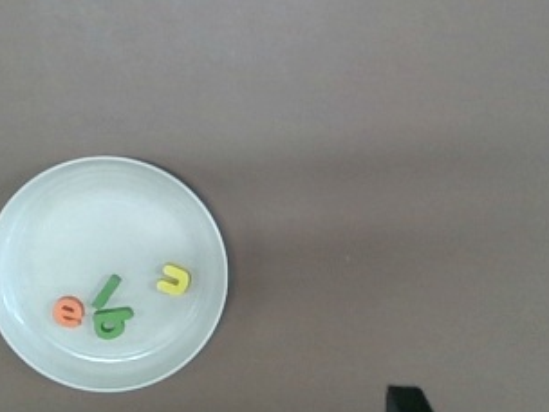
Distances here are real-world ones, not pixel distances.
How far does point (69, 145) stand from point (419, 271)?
31.6cm

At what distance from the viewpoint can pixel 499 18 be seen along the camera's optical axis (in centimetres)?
57.8

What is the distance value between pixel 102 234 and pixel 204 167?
0.339ft

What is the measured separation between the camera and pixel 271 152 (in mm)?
585

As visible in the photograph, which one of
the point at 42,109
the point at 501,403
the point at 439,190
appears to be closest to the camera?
the point at 42,109

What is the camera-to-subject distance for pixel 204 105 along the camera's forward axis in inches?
22.59

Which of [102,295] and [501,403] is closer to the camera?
[102,295]

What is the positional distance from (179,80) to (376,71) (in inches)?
6.43

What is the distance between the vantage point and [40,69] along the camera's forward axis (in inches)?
21.95

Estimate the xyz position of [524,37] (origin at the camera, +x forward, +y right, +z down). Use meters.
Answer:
(0.583, 0.207, -0.141)

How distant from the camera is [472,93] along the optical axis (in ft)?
1.930

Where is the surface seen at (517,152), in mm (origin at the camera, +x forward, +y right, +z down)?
(601, 205, -46)

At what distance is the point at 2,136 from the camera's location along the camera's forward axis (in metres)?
0.566

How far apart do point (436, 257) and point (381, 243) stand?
0.049 metres

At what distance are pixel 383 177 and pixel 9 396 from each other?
37.4 cm

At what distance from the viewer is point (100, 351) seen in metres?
0.599

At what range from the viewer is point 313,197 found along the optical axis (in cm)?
59.5

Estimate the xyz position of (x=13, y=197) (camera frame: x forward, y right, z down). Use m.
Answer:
(0.552, -0.210, -0.007)

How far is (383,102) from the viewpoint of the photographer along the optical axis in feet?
1.917

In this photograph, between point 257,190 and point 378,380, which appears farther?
point 378,380

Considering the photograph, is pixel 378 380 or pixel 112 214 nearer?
pixel 112 214

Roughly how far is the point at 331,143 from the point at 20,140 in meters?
0.259

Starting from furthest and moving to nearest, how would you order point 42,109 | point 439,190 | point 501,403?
point 501,403 → point 439,190 → point 42,109
